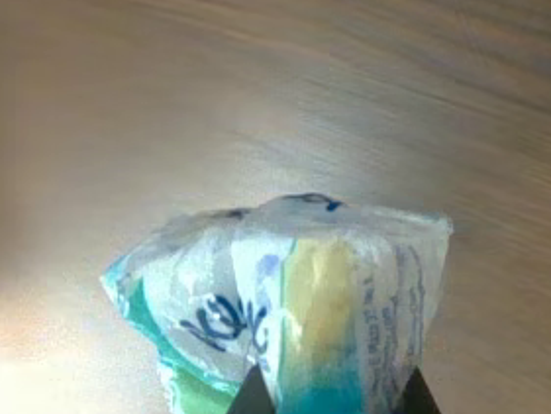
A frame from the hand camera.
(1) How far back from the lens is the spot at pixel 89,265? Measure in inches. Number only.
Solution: 10.3
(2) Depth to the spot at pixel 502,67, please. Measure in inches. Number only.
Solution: 4.6
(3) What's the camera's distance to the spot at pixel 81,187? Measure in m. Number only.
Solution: 0.251
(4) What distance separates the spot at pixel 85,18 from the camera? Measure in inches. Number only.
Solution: 8.6
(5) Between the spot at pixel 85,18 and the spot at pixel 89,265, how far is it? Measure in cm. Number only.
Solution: 9.9
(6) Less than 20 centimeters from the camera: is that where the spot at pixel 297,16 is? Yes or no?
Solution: Yes.
